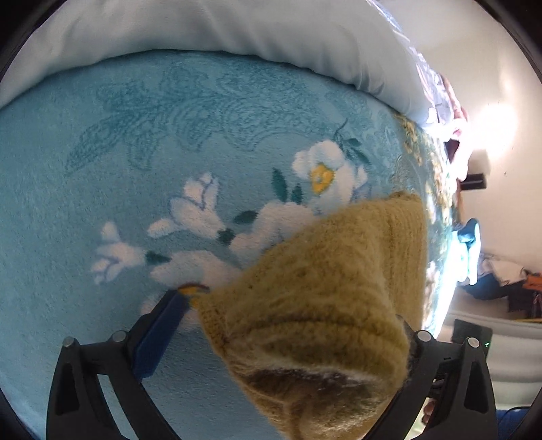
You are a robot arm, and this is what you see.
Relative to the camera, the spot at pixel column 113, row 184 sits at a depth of 7.9 cm.
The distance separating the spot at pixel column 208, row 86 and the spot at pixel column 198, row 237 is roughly 9.3 cm.
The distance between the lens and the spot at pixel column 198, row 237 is 10.3 cm.
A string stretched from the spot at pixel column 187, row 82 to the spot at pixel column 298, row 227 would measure 12.0 cm.
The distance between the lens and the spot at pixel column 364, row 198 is 17.8 cm.
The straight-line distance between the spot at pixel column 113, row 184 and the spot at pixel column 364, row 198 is 19.3 cm.
